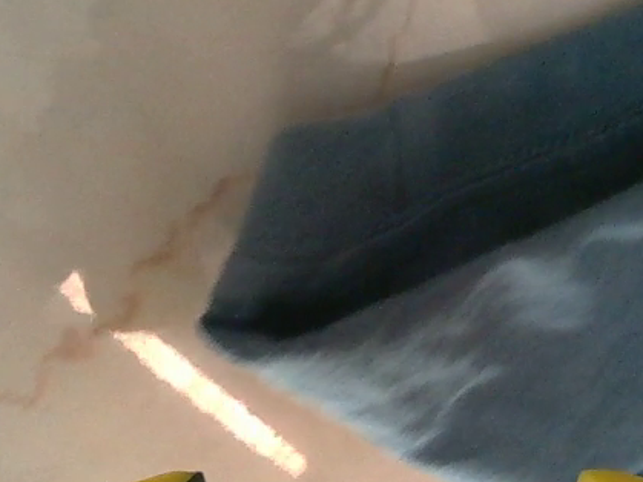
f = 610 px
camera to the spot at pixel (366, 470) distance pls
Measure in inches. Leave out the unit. 5.3
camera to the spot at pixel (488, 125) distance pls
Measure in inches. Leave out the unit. 3.9
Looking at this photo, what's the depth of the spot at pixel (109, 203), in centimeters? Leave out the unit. 9.8
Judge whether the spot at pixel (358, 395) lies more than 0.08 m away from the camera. yes
